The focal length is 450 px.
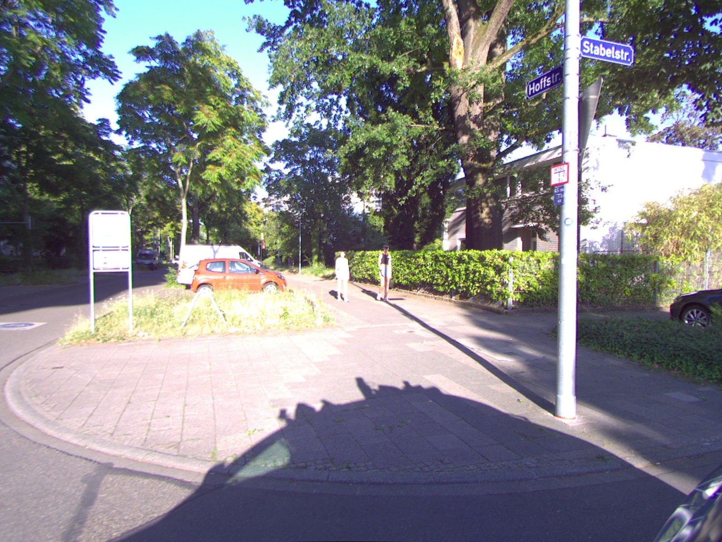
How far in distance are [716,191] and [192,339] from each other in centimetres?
1555

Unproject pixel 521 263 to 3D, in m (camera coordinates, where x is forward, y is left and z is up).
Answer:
(11.55, -4.11, 0.17)

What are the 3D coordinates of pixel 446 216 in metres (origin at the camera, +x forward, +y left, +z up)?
(24.70, -4.67, 2.89)

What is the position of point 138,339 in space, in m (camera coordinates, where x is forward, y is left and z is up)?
(8.31, 4.16, -1.23)

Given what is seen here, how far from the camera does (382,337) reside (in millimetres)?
8255

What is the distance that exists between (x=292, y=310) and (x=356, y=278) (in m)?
13.5

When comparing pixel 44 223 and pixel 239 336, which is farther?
pixel 44 223

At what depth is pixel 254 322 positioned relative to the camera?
940 cm

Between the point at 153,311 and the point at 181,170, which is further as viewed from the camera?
the point at 181,170

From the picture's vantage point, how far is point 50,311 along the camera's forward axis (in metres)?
12.5

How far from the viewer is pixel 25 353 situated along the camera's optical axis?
23.7 feet

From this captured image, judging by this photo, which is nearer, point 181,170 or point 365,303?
point 365,303

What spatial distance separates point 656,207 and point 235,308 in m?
13.3

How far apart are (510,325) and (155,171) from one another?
2378 cm

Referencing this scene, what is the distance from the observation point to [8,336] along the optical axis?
8.56m

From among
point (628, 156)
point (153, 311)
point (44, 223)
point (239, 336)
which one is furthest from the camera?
point (44, 223)

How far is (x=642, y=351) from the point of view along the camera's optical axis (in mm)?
7038

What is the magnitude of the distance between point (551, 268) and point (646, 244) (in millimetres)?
5531

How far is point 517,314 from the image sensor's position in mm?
10952

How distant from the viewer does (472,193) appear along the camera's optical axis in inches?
505

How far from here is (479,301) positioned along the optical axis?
12.5m

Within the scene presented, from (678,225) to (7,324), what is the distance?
59.2ft

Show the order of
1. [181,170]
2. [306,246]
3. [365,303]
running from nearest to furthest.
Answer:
[365,303] < [181,170] < [306,246]
